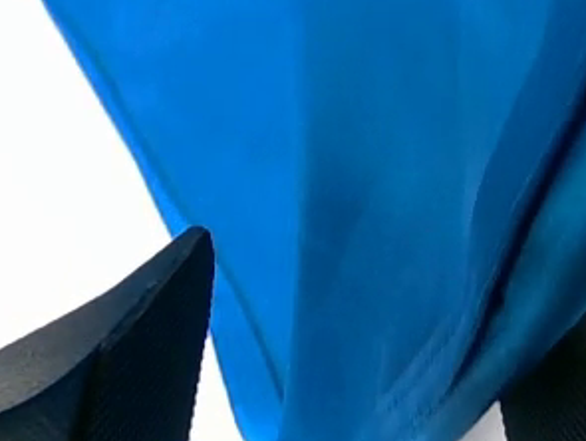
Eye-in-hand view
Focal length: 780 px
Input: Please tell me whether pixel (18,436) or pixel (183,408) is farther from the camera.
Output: Pixel (183,408).
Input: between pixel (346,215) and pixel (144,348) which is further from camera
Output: I'd go with pixel (346,215).
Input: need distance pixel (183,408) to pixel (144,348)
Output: I'd say 2.7 cm.
